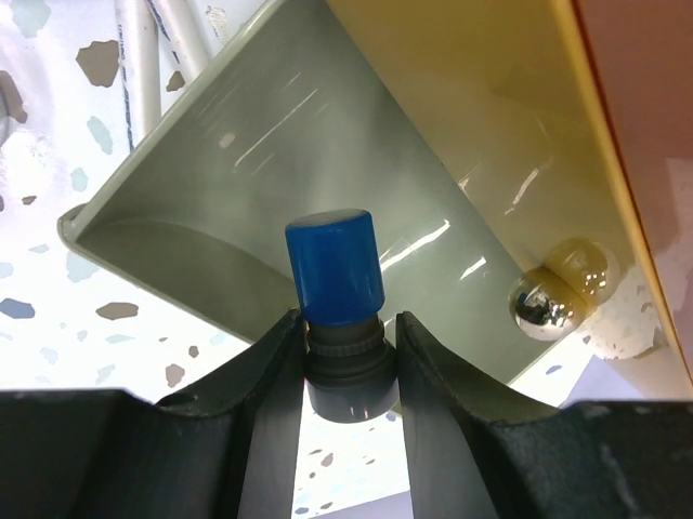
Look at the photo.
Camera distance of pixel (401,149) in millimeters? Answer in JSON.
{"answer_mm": 239}
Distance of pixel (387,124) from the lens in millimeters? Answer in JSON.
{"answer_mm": 227}
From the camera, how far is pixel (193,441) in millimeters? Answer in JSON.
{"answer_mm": 48}
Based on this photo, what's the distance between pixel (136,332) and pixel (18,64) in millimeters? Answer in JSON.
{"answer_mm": 144}
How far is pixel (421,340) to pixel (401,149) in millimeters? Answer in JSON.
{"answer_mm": 155}
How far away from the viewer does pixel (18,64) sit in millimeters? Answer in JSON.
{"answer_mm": 163}
